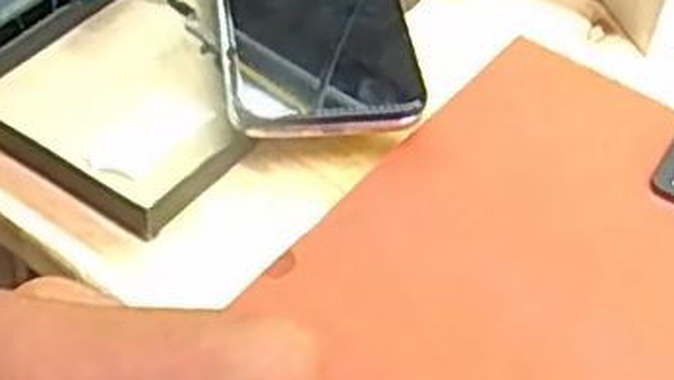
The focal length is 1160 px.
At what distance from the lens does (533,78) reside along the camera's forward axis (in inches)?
17.45

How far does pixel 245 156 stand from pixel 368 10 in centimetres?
7.5

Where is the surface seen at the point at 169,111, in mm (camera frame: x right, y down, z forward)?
(-63, -29, 430)

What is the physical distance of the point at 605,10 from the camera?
1.581 feet

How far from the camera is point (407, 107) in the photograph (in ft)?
1.34

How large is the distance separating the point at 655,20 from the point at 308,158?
149mm

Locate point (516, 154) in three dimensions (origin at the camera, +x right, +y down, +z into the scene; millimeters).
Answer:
(64, -13, 413)

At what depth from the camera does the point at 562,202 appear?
0.40 metres

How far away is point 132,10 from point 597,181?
19.8 cm

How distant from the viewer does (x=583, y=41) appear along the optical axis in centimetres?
47.1

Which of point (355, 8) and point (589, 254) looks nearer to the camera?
point (589, 254)

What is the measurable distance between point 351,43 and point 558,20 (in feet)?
0.34

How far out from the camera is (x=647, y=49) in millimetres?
463

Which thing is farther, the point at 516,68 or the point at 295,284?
the point at 516,68

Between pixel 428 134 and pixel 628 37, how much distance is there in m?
0.11

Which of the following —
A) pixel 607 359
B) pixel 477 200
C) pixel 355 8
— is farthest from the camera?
pixel 355 8

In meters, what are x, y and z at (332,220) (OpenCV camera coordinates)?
(-0.002, 0.010, 0.390)

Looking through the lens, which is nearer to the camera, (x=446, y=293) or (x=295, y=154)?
(x=446, y=293)

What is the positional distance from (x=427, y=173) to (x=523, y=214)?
0.119 ft

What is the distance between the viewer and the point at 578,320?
0.37 metres

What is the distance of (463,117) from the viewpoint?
425mm

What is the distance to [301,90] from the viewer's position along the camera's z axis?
1.368 ft

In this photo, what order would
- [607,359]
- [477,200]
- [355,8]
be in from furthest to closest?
[355,8], [477,200], [607,359]
